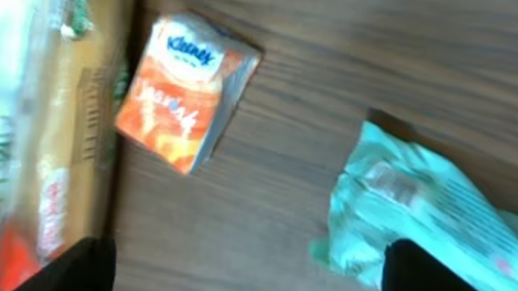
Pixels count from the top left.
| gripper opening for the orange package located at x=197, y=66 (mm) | 53 |
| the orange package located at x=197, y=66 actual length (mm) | 75 |
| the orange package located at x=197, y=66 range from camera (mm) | 243 |
